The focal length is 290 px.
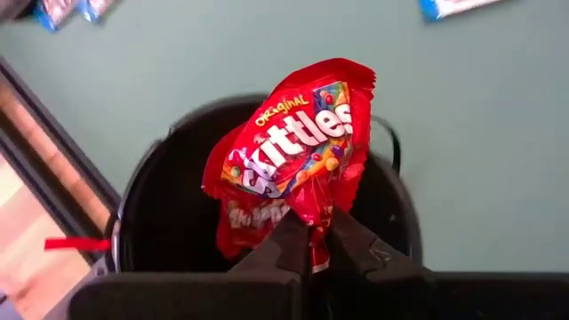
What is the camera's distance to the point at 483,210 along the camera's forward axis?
0.886ft

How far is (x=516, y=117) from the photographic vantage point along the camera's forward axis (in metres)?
0.270

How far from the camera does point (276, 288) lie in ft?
0.113

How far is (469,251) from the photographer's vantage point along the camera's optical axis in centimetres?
27.0

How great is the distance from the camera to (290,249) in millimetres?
67

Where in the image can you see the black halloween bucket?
[169,213]

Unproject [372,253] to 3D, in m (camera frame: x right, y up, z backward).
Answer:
(0.019, -0.021, -0.065)

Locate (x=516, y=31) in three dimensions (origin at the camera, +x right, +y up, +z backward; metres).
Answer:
(0.220, 0.126, -0.274)

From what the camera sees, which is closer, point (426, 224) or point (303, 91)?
point (303, 91)

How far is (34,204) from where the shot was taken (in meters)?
0.317

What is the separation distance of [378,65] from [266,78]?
11.5 centimetres

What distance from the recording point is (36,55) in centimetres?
33.5

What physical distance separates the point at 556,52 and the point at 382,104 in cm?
16.6

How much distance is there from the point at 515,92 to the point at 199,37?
323mm

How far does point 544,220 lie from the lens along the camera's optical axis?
263mm

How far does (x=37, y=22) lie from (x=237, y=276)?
452 mm

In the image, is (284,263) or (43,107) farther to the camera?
(43,107)

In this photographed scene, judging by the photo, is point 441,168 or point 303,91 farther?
point 441,168

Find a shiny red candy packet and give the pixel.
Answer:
(289, 142)
